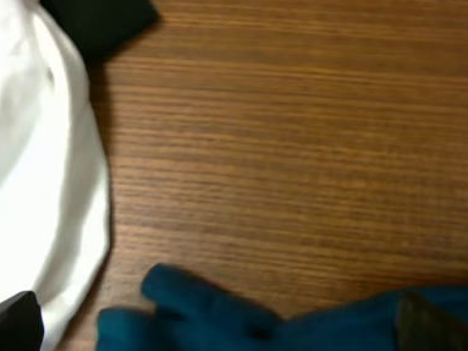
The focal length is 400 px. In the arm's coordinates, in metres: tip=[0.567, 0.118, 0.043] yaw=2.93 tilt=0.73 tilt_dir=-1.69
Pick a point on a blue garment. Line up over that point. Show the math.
Blue garment: at (213, 343)
Going straight down, the gripper lands at: (228, 302)
Gap right in the picture ≈ -0.005 m
Gap up in the picture ≈ -0.013 m
Picture right, in the arm's axes = (cos(yaw), sin(yaw)) = (cos(2.93), sin(2.93)) = (-0.978, 0.210)
Picture up, in the arm's axes = (-sin(yaw), cos(yaw)) = (-0.210, -0.978)
Move = gap right * picture right + gap up * picture up = -0.005 * (-0.978, 0.210) + (-0.013) * (-0.210, -0.978) = (0.008, 0.012) m
Target = tip + move = (0.567, 0.118) + (0.008, 0.012) = (0.575, 0.130) m
Distance to move = sqrt(0.008^2 + 0.012^2) = 0.014 m
Already lined up (within 0.02 m)? 0.014 < 0.02, so yes
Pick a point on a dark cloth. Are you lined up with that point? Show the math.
Dark cloth: at (95, 3)
Going straight down, the gripper lands at: (228, 302)
Gap right in the picture ≈ -0.058 m
Gap up in the picture ≈ 0.124 m
Picture right, in the arm's axes = (cos(yaw), sin(yaw)) = (cos(2.93), sin(2.93)) = (-0.978, 0.210)
Picture up, in the arm's axes = (-sin(yaw), cos(yaw)) = (-0.210, -0.978)
Move = gap right * picture right + gap up * picture up = -0.058 * (-0.978, 0.210) + 0.124 * (-0.210, -0.978) = (0.031, -0.133) m
Target = tip + move = (0.567, 0.118) + (0.031, -0.133) = (0.598, -0.015) m
Distance to move = sqrt(0.031^2 + (-0.133)^2) = 0.137 m
Lined up (within 0.02 m)? 0.137 >= 0.02, so no
